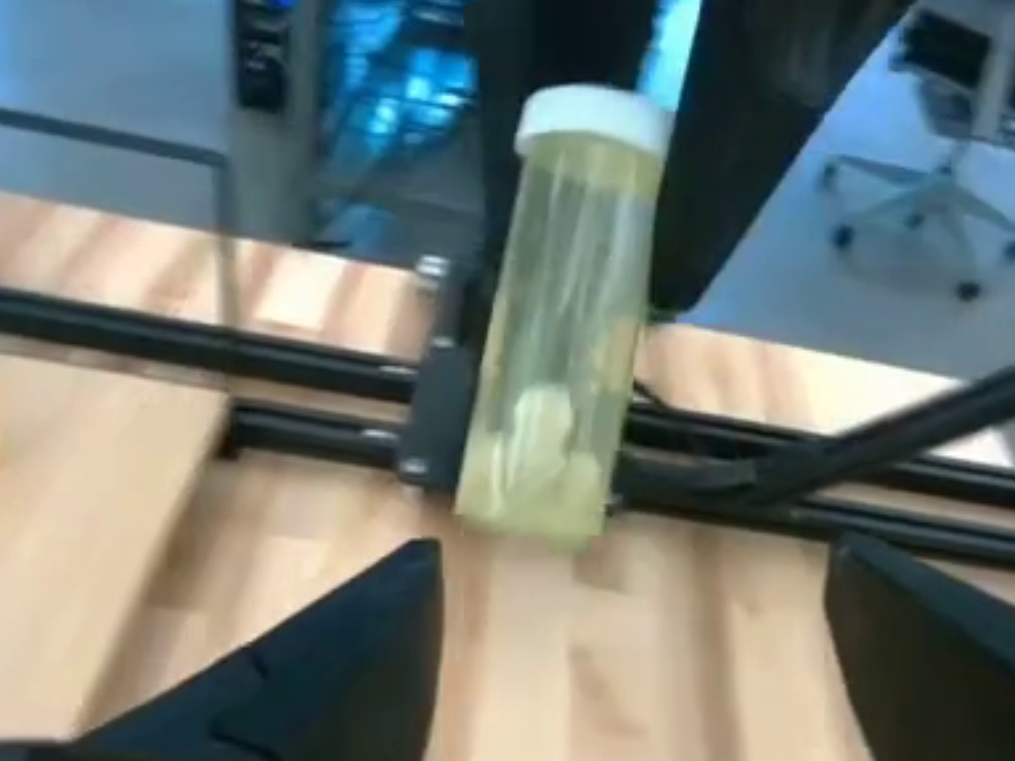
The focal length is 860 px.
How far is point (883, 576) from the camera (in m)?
0.09
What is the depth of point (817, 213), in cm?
258.6
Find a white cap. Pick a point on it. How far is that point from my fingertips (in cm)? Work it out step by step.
Where the fingertips would meet: at (636, 577), depth ≈ 11.0 cm
White cap: at (576, 110), depth ≈ 11.9 cm
Forward = object depth − fingertip depth = 11.9 − 11.0 = 0.9 cm
Right of the fingertips ≈ -0.7 cm
Down from the fingertips ≈ -6.3 cm
Straight-line distance = √(forward² + right² + down²) = √(0.9² + (-0.7)² + (-6.3)²) = 6.4 cm
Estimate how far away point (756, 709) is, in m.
0.43
